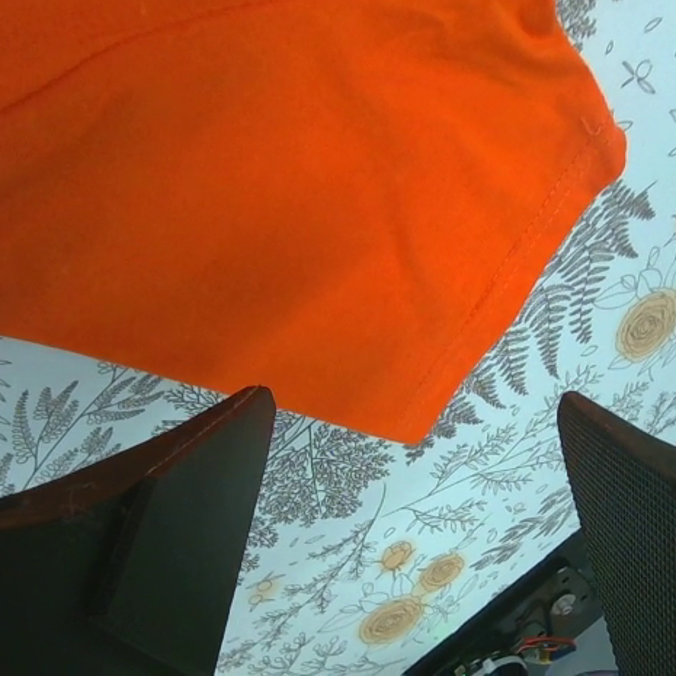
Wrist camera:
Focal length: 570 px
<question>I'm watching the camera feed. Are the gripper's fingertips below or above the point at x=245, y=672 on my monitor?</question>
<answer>Above.</answer>
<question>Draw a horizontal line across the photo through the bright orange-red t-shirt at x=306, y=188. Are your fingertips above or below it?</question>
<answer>Below.</answer>
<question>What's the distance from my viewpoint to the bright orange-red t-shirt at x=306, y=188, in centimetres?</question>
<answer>About 17.7cm.</answer>
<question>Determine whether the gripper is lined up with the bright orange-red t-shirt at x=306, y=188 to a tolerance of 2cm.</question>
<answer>No.</answer>
